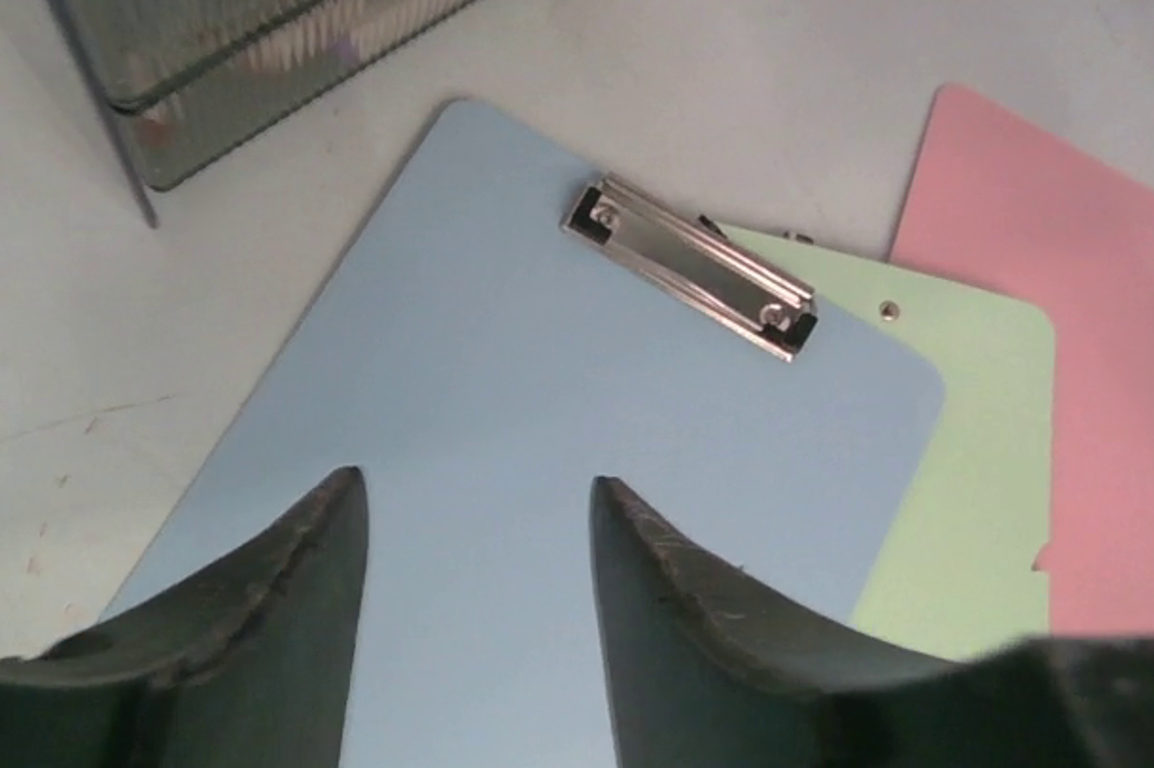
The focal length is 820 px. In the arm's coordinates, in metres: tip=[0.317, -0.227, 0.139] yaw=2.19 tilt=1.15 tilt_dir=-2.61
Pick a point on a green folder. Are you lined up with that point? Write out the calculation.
Green folder: at (954, 594)
Where the gripper would land if lowered vertically: (401, 551)
Gap right in the picture ≈ 0.202 m
Gap up in the picture ≈ -0.014 m
Picture right, in the arm's axes = (cos(yaw), sin(yaw)) = (cos(2.19), sin(2.19)) = (-0.580, 0.814)
Picture up, in the arm's axes = (-sin(yaw), cos(yaw)) = (-0.814, -0.580)
Move = gap right × picture right + gap up × picture up = 0.202 × (-0.580, 0.814) + (-0.014) × (-0.814, -0.580) = (-0.106, 0.173) m
Target = tip + move = (0.317, -0.227) + (-0.106, 0.173) = (0.211, -0.054) m
Distance to move = √((-0.106)² + 0.173²) = 0.203 m
Lined up (within 0.02 m)? 0.203 ≥ 0.02, so no
